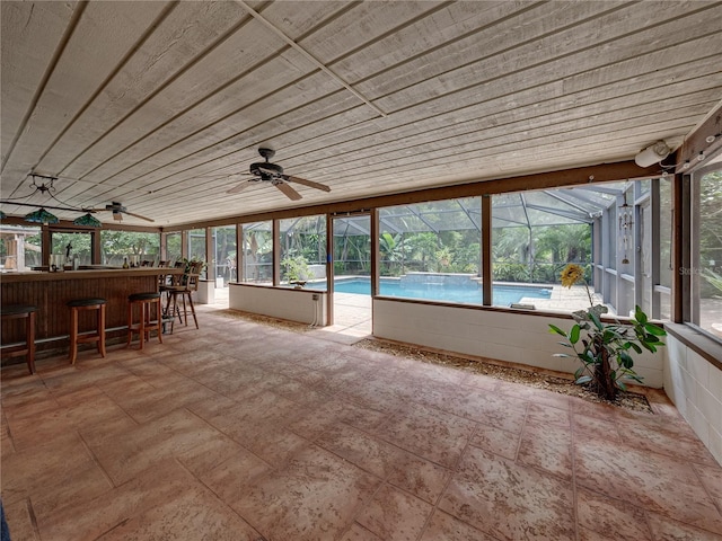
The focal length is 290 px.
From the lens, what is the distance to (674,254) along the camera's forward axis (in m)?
2.62

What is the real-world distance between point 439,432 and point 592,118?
252cm

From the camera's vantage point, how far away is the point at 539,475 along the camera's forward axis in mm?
1711

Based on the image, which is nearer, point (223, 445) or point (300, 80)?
point (300, 80)

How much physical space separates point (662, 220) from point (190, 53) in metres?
4.30

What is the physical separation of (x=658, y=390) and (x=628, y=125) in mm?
2504

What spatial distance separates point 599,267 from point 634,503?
7183 millimetres

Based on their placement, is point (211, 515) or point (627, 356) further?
point (627, 356)

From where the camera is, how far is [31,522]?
137 cm

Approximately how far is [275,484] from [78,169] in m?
4.00

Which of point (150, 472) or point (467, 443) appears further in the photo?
point (467, 443)

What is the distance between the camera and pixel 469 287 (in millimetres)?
9016

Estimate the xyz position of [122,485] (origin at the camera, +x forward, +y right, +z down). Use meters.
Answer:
(1.61, -1.32, 1.19)

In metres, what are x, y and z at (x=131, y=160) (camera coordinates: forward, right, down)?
(3.02, -2.39, -1.14)

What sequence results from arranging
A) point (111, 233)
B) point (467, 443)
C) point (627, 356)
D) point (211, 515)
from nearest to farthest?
point (211, 515)
point (467, 443)
point (627, 356)
point (111, 233)

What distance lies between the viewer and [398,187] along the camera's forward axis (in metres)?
4.29

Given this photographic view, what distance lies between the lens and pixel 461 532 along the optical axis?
1.34 m

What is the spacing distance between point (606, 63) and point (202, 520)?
2.99 meters

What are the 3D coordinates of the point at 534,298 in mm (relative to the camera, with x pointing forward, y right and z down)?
(7688, 4594, 733)

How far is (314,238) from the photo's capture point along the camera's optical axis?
11.9 m

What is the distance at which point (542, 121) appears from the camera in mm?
2105

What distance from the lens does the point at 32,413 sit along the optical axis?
2.35 meters

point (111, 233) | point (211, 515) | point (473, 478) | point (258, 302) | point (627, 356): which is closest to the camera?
point (211, 515)
